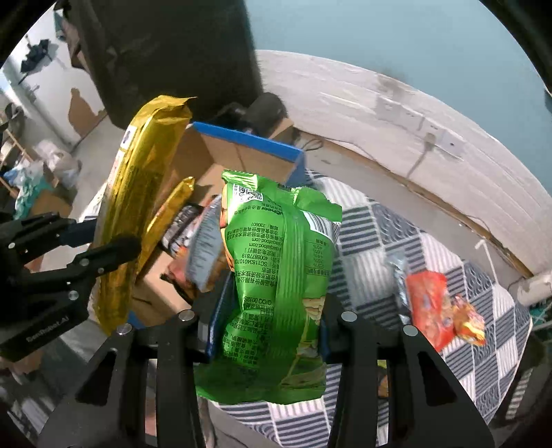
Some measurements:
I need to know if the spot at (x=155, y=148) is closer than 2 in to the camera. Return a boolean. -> False
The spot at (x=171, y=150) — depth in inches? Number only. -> 5.0
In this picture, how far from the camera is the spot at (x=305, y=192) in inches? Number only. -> 4.4
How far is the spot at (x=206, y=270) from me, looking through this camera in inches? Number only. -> 7.9
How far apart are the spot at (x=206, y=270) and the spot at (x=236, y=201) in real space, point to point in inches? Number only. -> 4.8
